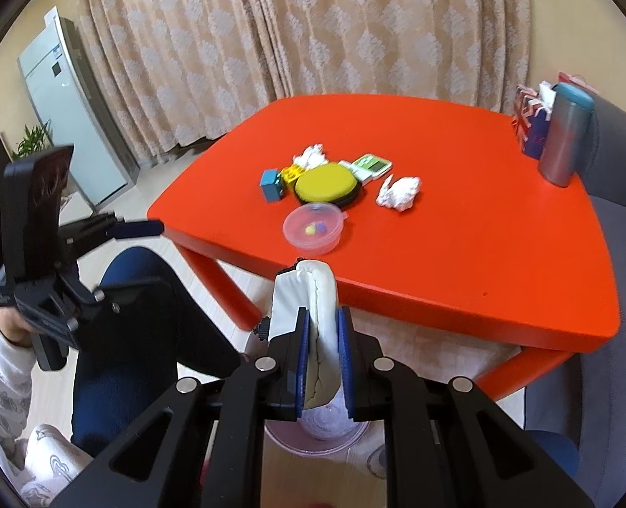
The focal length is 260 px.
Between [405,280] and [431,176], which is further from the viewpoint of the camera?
[431,176]

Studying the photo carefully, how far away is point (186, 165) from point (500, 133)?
1.89 m

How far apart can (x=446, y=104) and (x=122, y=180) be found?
2249mm

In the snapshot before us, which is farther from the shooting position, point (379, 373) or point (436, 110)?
point (436, 110)

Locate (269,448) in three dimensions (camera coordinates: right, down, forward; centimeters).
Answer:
(-11.5, 49.7, 51.2)

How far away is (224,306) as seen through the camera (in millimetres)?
637

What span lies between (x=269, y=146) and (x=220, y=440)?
0.47 metres

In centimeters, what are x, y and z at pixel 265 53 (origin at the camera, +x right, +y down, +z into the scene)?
(-24.0, -98.3, 96.5)

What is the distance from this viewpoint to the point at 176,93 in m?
1.23

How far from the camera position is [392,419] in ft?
0.17

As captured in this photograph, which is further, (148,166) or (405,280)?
(148,166)

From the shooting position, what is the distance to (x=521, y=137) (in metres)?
0.31

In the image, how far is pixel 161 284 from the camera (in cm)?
14.3

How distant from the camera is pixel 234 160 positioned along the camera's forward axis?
1.438 feet

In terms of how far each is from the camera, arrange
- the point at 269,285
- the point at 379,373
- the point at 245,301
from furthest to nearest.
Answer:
the point at 269,285 > the point at 245,301 > the point at 379,373

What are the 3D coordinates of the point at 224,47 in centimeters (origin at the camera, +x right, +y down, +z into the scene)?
(-47.7, -107.8, 96.3)

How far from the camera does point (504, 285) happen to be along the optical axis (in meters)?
0.19

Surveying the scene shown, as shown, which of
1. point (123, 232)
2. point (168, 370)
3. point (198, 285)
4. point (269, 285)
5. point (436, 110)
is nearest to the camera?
point (123, 232)

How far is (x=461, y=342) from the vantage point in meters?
0.59

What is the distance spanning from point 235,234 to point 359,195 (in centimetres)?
15.9

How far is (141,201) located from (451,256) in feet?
6.37

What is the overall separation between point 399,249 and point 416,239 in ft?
0.07

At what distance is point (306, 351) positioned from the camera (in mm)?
89
